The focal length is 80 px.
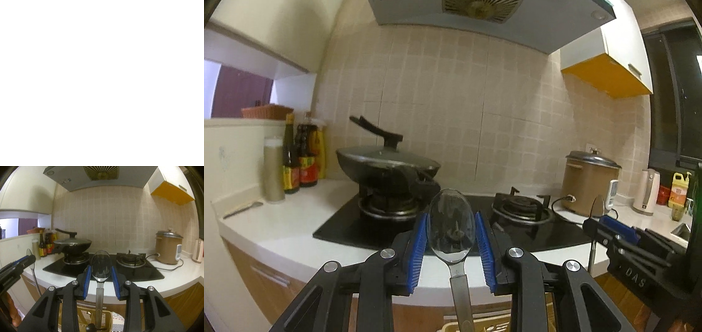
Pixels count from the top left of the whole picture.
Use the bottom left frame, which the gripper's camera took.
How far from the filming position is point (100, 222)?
780 mm

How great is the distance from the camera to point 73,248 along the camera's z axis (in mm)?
463

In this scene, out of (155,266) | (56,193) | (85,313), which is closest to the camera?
(85,313)

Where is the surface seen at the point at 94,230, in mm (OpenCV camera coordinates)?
(-75, -198, 806)

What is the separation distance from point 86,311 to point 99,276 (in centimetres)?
13.4

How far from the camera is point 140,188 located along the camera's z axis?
2.009 ft

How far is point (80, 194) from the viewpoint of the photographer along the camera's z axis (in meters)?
0.733

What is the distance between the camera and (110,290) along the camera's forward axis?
276 mm

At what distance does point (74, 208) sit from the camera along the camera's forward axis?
783mm

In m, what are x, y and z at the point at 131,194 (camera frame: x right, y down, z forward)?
(0.328, -0.593, 0.653)

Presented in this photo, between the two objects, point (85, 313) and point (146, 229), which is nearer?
point (85, 313)

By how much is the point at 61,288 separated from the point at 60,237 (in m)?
0.962

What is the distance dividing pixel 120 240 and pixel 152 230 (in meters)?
0.378

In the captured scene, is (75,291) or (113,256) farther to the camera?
(113,256)

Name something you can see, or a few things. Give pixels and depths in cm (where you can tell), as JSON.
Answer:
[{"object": "lidded wok", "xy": [72, 244], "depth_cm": 42.4}, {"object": "white counter", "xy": [178, 275]}, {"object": "black gas hob", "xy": [127, 269], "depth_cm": 42.9}, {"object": "striped cloth", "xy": [117, 316]}, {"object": "utensil basket", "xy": [84, 315], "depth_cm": 16.4}, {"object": "brown rice cooker", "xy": [167, 247], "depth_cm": 42.8}]

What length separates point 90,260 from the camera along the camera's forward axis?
1.936 feet

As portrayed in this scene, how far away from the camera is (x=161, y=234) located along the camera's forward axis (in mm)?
464

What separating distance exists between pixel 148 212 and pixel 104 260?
849 millimetres
